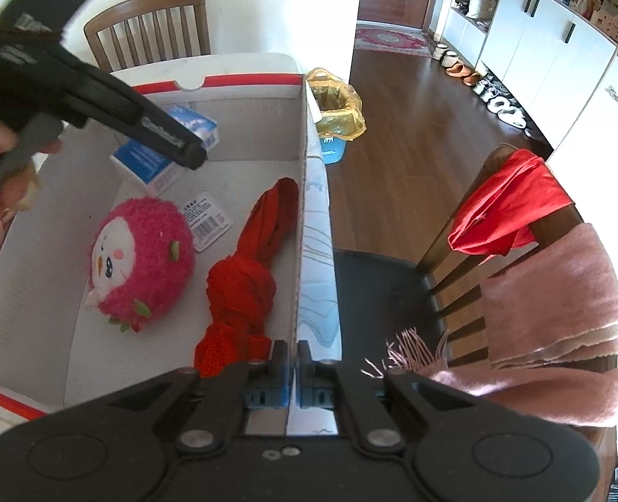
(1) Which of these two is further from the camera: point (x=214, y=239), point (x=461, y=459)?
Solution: Between point (x=214, y=239) and point (x=461, y=459), the one lying at greater depth is point (x=214, y=239).
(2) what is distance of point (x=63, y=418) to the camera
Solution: Point (x=63, y=418) is at a depth of 5.0 cm.
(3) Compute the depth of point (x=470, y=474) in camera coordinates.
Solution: From the lens, point (x=470, y=474) is about 4.0 cm away.
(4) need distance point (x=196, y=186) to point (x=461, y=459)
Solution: The distance separating point (x=196, y=186) and point (x=461, y=459) is roughly 30.7 cm.
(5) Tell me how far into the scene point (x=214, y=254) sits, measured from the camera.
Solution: The range from the camera to point (x=214, y=254) is 25.9 cm.
